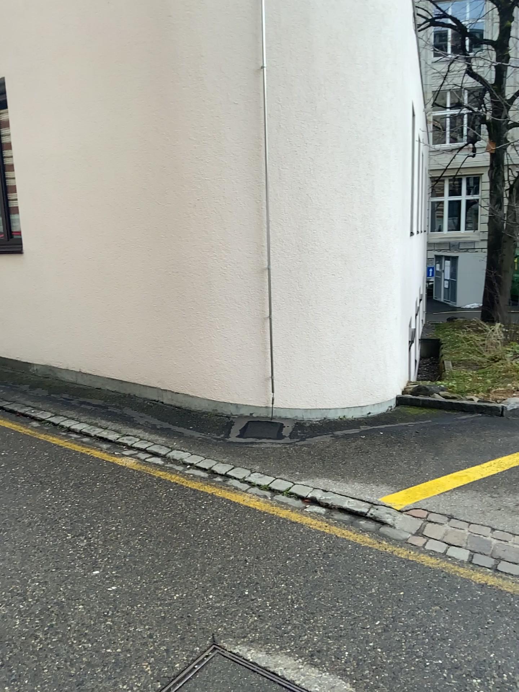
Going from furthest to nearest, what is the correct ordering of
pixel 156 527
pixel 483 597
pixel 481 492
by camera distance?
pixel 481 492, pixel 156 527, pixel 483 597

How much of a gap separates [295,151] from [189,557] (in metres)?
3.12

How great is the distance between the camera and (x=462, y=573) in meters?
2.70

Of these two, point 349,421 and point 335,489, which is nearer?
point 335,489

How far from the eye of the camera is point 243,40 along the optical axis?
14.3 feet

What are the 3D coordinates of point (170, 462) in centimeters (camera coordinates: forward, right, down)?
(408, -63, 88)

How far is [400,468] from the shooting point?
155 inches

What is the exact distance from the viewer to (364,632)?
90.9 inches

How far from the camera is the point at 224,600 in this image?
8.22ft

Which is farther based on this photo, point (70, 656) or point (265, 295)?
point (265, 295)

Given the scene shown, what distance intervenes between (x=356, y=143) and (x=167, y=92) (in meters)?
1.60

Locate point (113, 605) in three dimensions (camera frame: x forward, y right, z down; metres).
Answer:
(2.47, -0.62, 1.15)

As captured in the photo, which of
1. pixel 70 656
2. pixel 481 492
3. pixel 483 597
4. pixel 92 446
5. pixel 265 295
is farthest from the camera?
pixel 265 295

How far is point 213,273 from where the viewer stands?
4746 millimetres

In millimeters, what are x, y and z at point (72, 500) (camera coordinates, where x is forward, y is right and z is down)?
(3447, -1112, 970)

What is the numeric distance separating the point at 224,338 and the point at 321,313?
2.77 feet

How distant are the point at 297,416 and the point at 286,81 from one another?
107 inches

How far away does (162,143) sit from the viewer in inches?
186

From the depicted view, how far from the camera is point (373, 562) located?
9.22 feet

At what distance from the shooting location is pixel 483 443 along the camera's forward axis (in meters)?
4.36

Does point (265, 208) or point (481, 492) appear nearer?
point (481, 492)

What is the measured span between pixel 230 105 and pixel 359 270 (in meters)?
1.71

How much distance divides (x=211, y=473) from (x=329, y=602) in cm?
155
